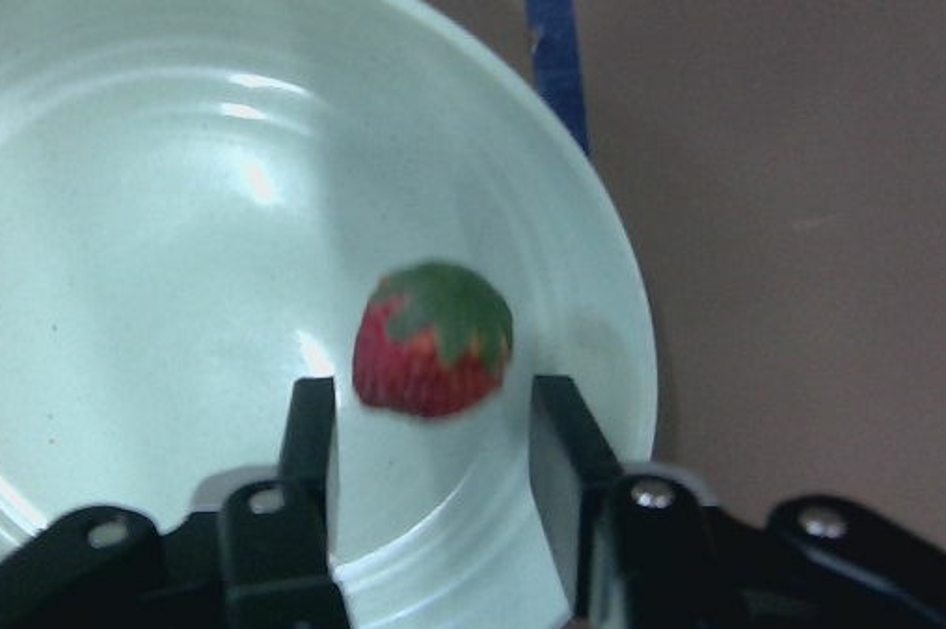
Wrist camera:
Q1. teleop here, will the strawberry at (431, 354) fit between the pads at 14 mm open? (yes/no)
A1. no

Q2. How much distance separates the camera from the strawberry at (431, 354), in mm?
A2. 180

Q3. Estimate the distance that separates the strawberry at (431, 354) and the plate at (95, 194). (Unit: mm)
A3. 86

